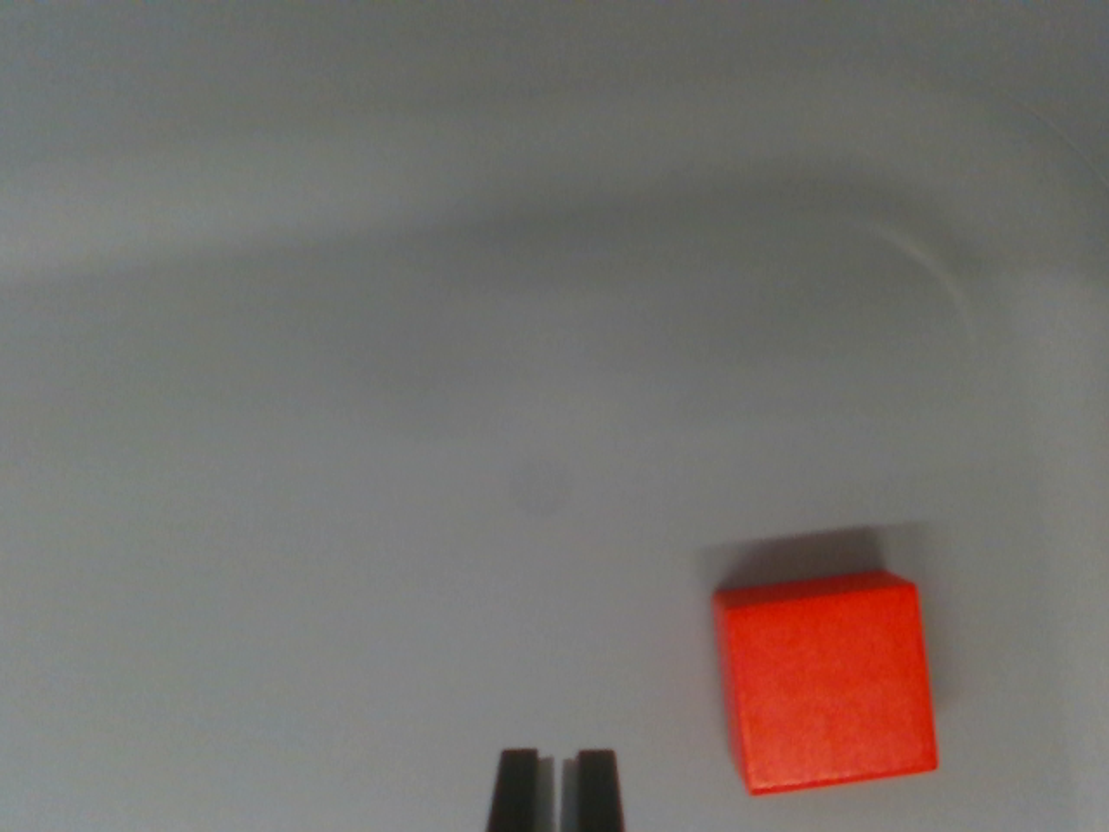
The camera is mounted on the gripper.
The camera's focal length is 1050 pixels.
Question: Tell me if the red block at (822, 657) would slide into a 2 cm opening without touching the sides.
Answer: no

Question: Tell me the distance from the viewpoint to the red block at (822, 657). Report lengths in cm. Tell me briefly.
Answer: Relative to the camera, the red block at (822, 657) sits at a depth of 24.0 cm.

